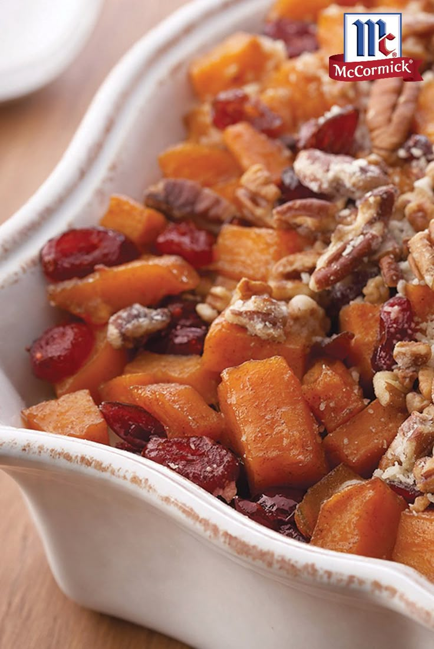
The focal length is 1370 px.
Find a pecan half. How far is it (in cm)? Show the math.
Position in the image: (355, 239)
Opposite edges: (316, 290), (394, 187)
Apparent size = sqrt((394 - 316)**2 + (290 - 187)**2) = 129 px
Actual size ~ 2.9 cm
Depth = focal length * actual size / apparent size = 1370 * 2.9 / 129 = 30.8 cm
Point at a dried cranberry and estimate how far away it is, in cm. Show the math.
Position in the image: (85, 252)
Opposite edges: (40, 262), (133, 243)
Apparent size = sqrt((133 - 40)**2 + (262 - 243)**2) = 95 px
Actual size ~ 2.3 cm
Depth = focal length * actual size / apparent size = 1370 * 2.3 / 95 = 33.2 cm
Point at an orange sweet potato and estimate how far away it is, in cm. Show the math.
Position in the image: (123, 287)
Opposite edges: (52, 303), (195, 270)
Apparent size = sqrt((195 - 52)**2 + (303 - 270)**2) = 147 px
Actual size ~ 3.5 cm
Depth = focal length * actual size / apparent size = 1370 * 3.5 / 147 = 32.6 cm
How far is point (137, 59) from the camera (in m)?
0.38
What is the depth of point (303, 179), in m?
0.33
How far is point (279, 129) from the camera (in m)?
0.37
